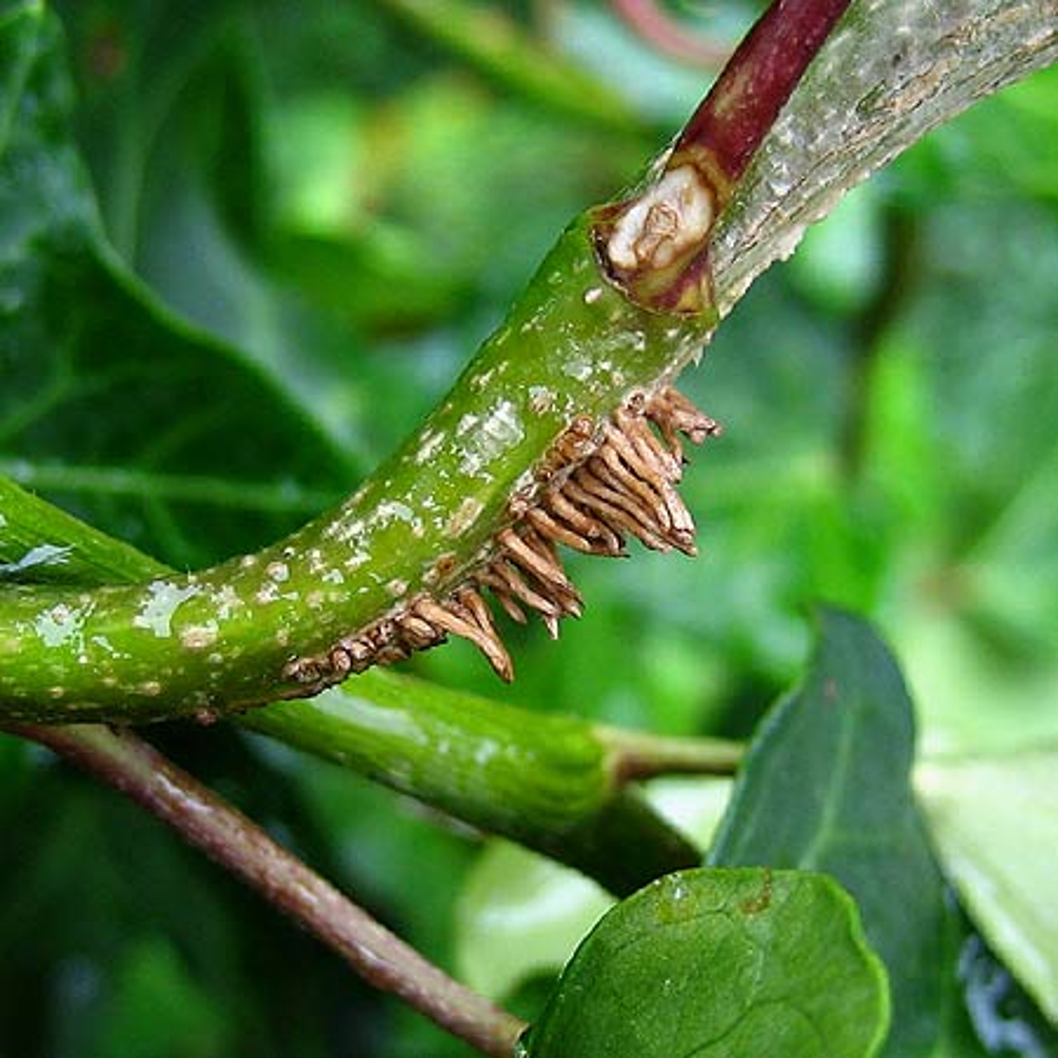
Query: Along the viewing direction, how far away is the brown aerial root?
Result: Its depth is about 10.5 cm.
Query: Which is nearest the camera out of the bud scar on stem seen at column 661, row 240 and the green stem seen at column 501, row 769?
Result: the bud scar on stem
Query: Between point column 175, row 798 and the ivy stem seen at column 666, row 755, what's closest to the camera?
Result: Looks like point column 175, row 798.
